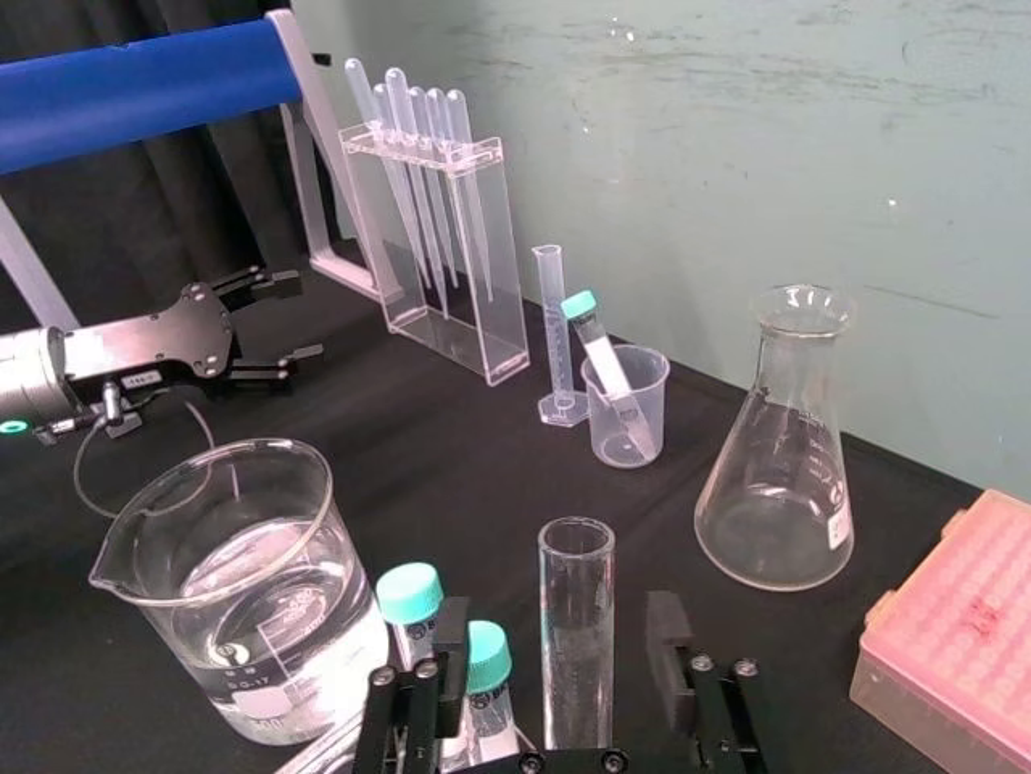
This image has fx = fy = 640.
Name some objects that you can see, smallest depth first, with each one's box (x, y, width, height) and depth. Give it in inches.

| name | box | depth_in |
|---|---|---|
| teal-capped vial | [375, 563, 68, 106] | 8.4 |
| pink pipette tip box | [851, 490, 180, 284] | 9.6 |
| glass beaker | [90, 439, 298, 306] | 12.0 |
| glass beaker | [694, 285, 160, 307] | 12.7 |
| plastic test tube | [561, 290, 96, 170] | 15.9 |
| small plastic beaker | [582, 345, 88, 123] | 16.4 |
| plastic test tube | [446, 89, 47, 213] | 17.3 |
| plastic test tube | [385, 68, 64, 251] | 18.7 |
| plastic test tube | [532, 245, 56, 182] | 19.2 |
| clear acrylic tube rack | [338, 123, 190, 262] | 20.0 |

